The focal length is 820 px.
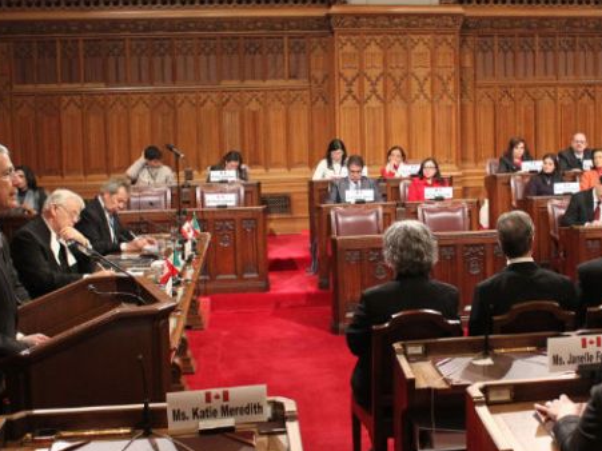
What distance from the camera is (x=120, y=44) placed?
37.0 ft

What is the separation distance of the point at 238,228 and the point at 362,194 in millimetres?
1299

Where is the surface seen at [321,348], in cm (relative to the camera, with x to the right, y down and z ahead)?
(16, 96, 641)

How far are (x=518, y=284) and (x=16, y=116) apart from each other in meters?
9.11

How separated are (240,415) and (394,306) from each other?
1.51 m

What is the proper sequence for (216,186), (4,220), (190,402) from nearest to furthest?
(190,402), (4,220), (216,186)

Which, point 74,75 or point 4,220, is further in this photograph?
point 74,75

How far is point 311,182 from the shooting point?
9152 millimetres

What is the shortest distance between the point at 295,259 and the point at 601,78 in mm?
5884

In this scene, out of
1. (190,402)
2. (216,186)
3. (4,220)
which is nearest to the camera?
(190,402)

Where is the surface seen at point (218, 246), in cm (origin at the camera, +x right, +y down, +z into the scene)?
(-79, 20, 791)

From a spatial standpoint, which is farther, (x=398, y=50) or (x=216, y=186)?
(x=398, y=50)

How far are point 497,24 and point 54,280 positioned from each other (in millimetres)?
8735

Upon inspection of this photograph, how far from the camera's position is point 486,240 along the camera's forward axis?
6.86m

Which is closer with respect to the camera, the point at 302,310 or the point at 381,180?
the point at 302,310

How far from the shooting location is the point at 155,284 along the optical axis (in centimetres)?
452

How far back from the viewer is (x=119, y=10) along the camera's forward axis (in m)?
11.1

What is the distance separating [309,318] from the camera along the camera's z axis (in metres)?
7.38

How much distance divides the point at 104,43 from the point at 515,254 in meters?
8.63

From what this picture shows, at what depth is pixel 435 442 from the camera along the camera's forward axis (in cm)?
327

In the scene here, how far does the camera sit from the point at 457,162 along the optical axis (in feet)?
37.3

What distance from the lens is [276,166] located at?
11668 mm

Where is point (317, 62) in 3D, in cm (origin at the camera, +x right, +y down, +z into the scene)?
(23, -231, 1148)
